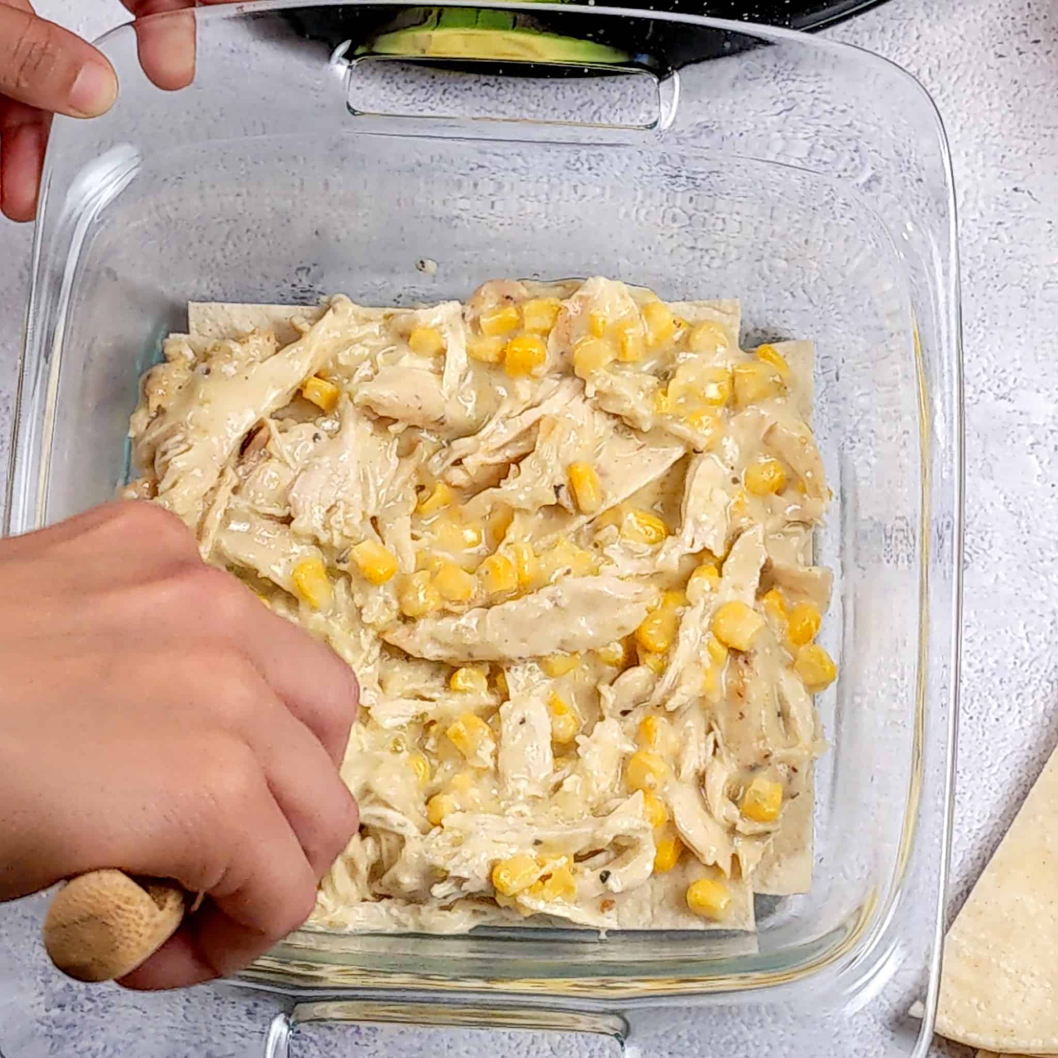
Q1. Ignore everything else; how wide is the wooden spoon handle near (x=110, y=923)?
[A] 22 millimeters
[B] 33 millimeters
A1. A

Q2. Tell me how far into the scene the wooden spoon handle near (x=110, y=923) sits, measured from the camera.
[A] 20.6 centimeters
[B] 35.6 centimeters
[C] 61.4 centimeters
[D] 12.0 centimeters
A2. B

